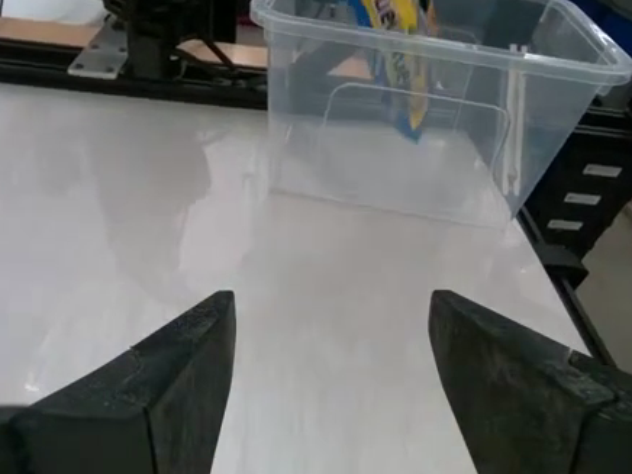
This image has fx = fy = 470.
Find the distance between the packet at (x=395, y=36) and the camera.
The packet at (x=395, y=36) appears at a camera distance of 0.298 m.
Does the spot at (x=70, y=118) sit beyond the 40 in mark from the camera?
no
